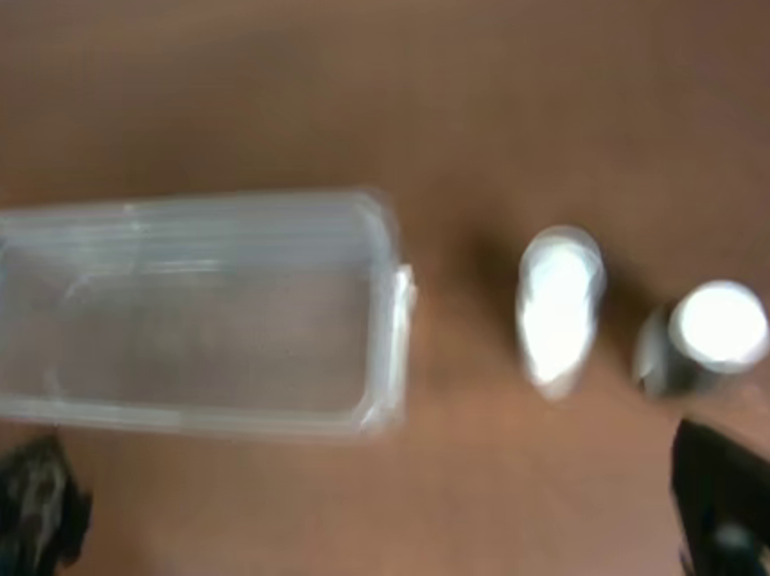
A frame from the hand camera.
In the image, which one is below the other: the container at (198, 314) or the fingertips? the fingertips
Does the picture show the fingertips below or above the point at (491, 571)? above
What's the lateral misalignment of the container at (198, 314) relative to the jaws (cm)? 11.7 cm left
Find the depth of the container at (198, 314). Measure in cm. 45.0 cm
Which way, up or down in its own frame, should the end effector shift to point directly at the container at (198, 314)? down
